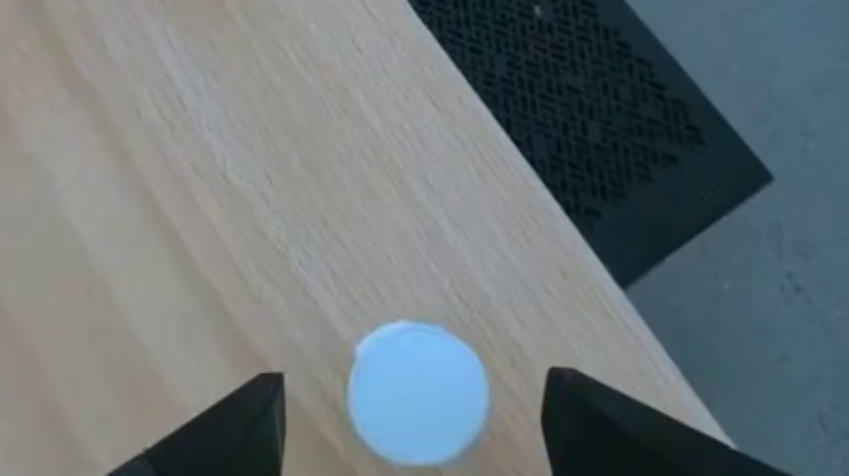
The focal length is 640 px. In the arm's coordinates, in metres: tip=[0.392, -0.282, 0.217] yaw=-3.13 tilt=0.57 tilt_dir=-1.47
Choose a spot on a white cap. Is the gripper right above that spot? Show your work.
White cap: pixel (417, 396)
Where the gripper would land: (418, 399)
Gap right in the image ≈ 0.000 m
Gap up in the image ≈ 0.001 m
Image right, in the arm's axes = (cos(yaw), sin(yaw)) = (cos(-3.13), sin(-3.13)) = (-1.000, -0.012)
Image up, in the arm's axes = (-sin(yaw), cos(yaw)) = (0.012, -1.000)
Move = gap right × image right + gap up × image up = 0.000 × (-1.000, -0.012) + 0.001 × (0.012, -1.000) = (0.000, -0.001) m
Goal = tip + move = (0.392, -0.282) + (0.000, -0.001) = (0.392, -0.283) m
Length of the move = √(0.000² + (-0.001)²) = 0.001 m
Lined up (within 0.02 m)? 0.001 < 0.02, so yes
